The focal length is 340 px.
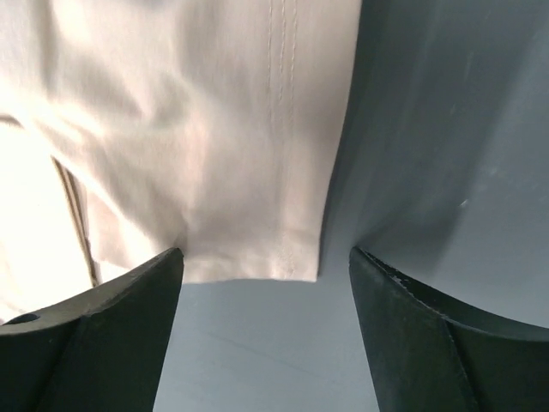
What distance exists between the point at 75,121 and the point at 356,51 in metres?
0.105

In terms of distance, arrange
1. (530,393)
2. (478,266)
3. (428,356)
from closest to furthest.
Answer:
(530,393), (428,356), (478,266)

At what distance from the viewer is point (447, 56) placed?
0.098 m

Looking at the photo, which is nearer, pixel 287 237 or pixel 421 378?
pixel 421 378

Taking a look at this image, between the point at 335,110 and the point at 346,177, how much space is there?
28 millimetres

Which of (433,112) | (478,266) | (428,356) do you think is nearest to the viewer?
(428,356)

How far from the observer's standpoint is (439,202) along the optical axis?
0.405 feet

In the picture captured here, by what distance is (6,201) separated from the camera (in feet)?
0.571

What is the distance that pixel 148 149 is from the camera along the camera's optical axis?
13.0 centimetres

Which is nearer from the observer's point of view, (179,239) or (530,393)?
(530,393)

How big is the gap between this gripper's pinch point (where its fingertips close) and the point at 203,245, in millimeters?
29

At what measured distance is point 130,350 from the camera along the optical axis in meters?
0.092

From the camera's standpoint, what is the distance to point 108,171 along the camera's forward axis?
13.6 centimetres

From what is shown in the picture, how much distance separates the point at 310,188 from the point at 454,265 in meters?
0.067

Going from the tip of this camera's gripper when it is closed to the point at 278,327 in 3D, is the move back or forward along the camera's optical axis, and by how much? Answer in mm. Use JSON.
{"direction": "forward", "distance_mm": 47}

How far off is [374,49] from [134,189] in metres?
0.105

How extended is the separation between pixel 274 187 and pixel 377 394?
0.081 meters

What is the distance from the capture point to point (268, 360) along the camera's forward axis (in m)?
0.219

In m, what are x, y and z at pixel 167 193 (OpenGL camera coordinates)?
(-0.044, 0.006, -0.140)

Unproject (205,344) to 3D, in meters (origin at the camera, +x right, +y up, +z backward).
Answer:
(-0.048, -0.095, -0.233)

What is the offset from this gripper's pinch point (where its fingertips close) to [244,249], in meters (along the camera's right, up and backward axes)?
(-0.010, 0.002, -0.004)

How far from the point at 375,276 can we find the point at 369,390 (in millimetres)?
124

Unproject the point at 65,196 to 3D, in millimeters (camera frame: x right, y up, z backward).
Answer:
(-98, 6, -156)

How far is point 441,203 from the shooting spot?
0.404 feet

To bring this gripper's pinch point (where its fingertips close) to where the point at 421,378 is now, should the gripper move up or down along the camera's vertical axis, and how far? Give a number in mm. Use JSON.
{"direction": "down", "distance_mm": 21}

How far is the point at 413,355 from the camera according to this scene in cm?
8.4

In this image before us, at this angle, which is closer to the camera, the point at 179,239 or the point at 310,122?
the point at 310,122
